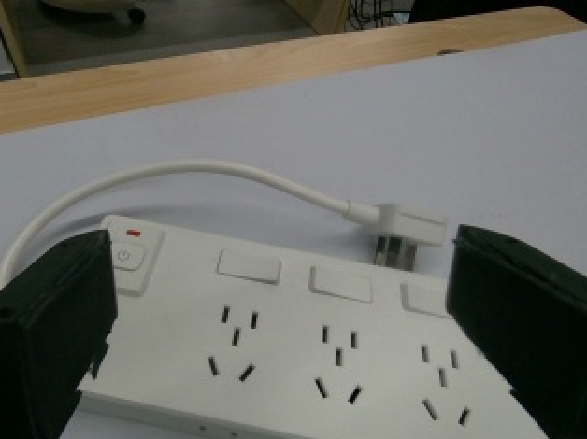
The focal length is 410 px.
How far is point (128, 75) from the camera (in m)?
0.365
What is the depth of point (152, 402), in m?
0.154
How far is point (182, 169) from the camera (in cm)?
21.6
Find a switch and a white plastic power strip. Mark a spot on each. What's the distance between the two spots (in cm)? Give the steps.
Switch: at (333, 284), depth ≈ 19.1 cm
White plastic power strip: at (285, 348), depth ≈ 17.1 cm
Difference across the image ≈ 3.5 cm
Depth difference = 19.1 - 17.1 = 2.0 cm
Straight-line distance = √(difference across the image² + depth difference²) = √(3.5² + 2.0²) = 4.0 cm
